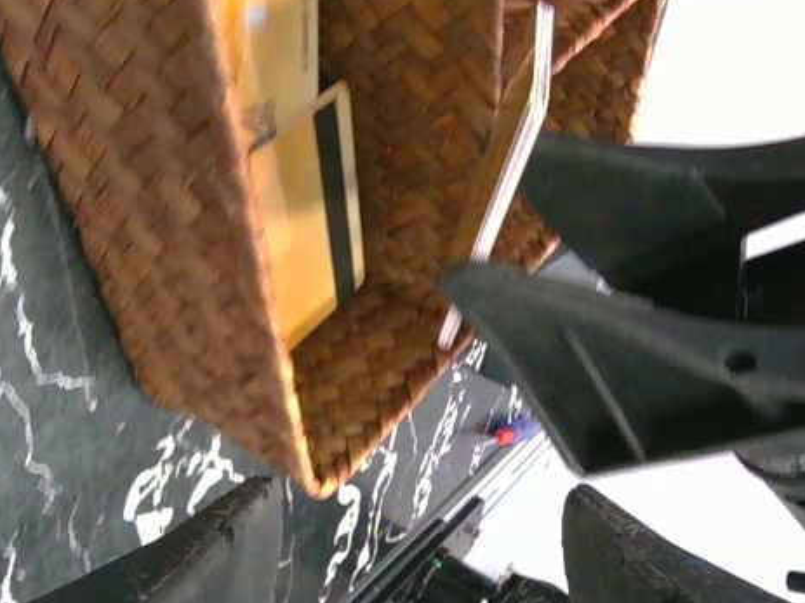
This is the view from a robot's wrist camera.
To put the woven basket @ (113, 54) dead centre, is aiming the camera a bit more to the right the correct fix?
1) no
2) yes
1) no
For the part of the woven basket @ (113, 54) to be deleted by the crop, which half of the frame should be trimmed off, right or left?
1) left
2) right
1) left
